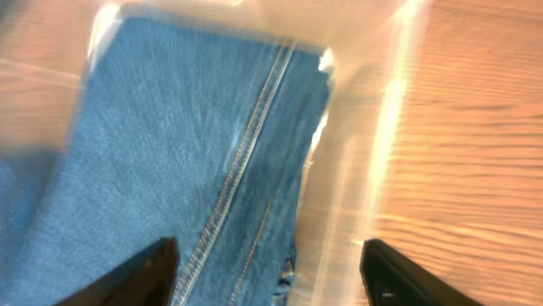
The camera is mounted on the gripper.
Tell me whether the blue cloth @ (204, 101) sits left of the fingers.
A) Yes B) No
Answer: A)
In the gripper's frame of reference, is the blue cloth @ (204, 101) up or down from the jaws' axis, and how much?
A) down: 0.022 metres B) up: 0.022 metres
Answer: B)
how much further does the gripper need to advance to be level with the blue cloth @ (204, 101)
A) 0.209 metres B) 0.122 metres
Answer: B)
